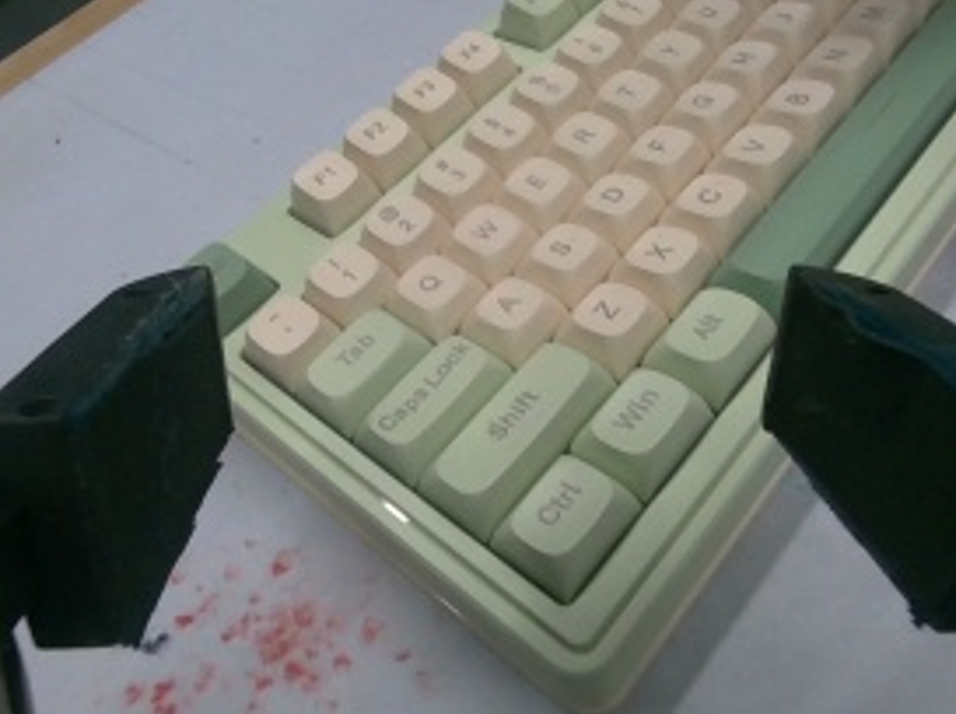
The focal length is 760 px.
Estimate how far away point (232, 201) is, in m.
0.264
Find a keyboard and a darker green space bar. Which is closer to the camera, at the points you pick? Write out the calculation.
Keyboard: at (719, 110), depth ≈ 18.2 cm
Darker green space bar: at (821, 211), depth ≈ 15.8 cm
Compare the depths: 15.8 < 18.2
Answer: darker green space bar
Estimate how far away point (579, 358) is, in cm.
14.9
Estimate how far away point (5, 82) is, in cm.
41.7
